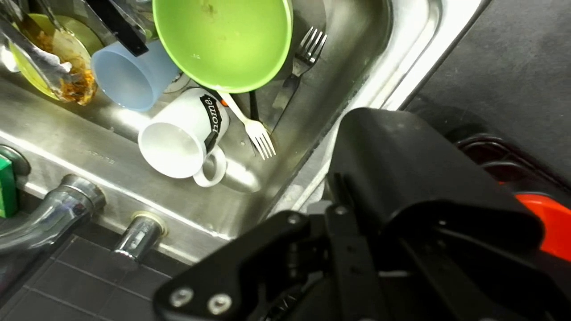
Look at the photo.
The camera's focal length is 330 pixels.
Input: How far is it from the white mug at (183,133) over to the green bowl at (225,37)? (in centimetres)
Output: 12.7 centimetres
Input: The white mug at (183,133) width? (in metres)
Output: 0.121 metres
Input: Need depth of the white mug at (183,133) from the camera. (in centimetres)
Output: 41.0 centimetres
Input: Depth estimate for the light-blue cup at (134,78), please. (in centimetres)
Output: 43.4 centimetres
